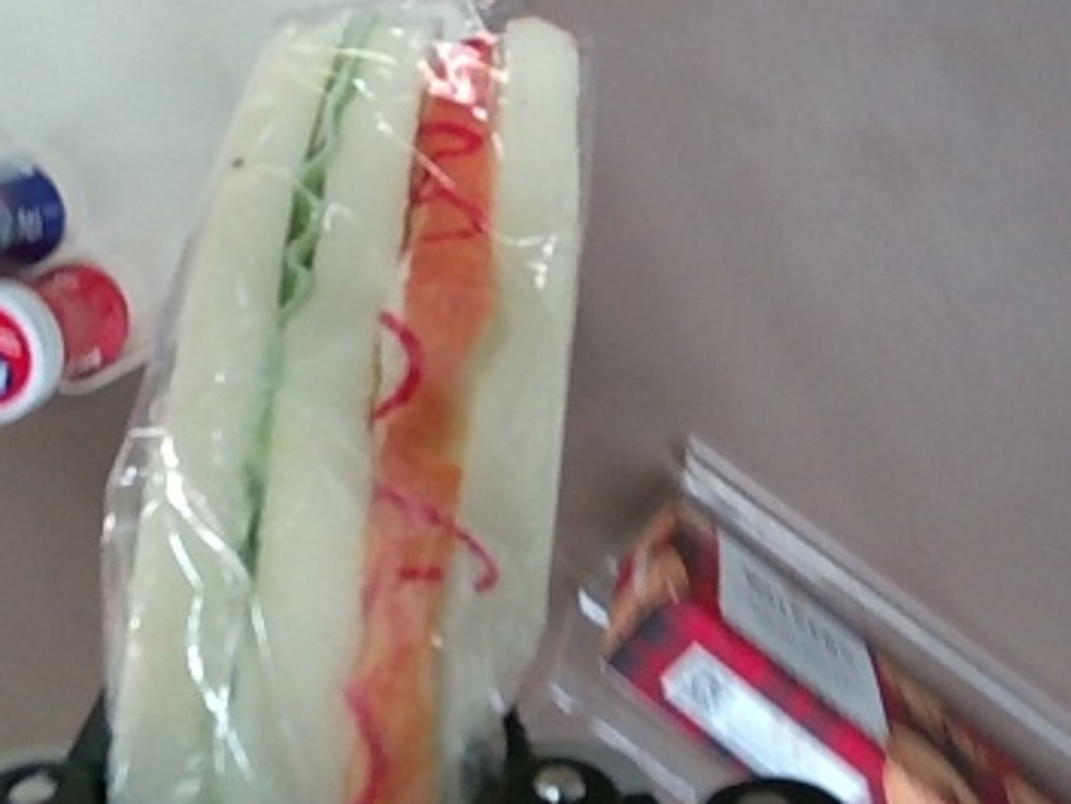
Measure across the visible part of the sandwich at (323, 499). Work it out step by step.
True size ≈ 5.3 cm
Endpoints: (114, 481), (556, 520)
Size in pixels = √((556 − 114)² + (520 − 481)²) = 444 px
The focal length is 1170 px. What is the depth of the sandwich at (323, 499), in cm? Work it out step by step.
Depth = focal length × true size / size in pixels = 1170 × 5.3 / 444 = 14.0 cm
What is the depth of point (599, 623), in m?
0.50
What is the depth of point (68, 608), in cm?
57.8
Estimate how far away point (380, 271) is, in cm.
15.0
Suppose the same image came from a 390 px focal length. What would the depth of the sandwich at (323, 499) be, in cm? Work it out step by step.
Depth = focal length × true size / size in pixels = 390 × 5.3 / 444 = 4.7 cm
